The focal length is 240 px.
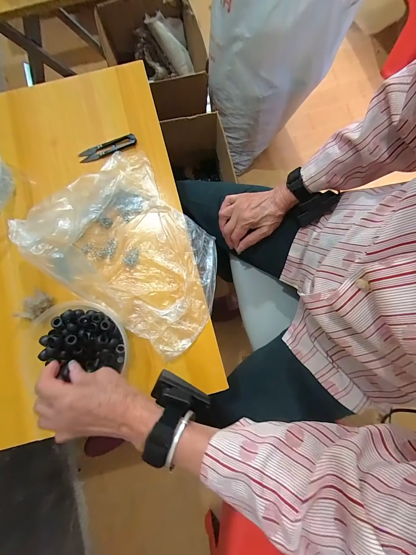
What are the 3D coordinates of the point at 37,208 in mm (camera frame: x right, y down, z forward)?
(-240, -97, 341)

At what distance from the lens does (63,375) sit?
304 mm

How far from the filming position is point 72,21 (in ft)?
2.64

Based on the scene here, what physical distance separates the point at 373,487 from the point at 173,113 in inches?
33.52

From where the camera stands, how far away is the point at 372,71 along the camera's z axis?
1.01 metres

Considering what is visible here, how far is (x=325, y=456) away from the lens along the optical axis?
0.23 meters

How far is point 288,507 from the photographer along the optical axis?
211 mm

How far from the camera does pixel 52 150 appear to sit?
42.6 centimetres

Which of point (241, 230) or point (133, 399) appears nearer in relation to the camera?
point (133, 399)

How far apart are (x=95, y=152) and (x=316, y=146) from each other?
905 millimetres

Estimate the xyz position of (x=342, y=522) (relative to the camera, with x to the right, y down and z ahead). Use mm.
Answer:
(109, 197, 195)

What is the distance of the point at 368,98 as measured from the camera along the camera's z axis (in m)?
1.02

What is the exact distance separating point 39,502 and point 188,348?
2.372 feet

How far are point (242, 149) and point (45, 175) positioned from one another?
0.66 meters

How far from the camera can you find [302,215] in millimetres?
417

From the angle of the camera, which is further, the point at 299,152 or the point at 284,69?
the point at 299,152

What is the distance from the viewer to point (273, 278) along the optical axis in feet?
1.67

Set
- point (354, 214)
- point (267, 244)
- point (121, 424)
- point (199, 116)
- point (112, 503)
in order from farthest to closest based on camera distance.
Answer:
point (112, 503)
point (199, 116)
point (267, 244)
point (354, 214)
point (121, 424)

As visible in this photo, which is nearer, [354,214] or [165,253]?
[354,214]

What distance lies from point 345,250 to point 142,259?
29.7 centimetres

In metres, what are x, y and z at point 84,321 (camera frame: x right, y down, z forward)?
(-0.177, 0.063, 0.348)

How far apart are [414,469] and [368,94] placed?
4.384 ft

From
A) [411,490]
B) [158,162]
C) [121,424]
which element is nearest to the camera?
[411,490]
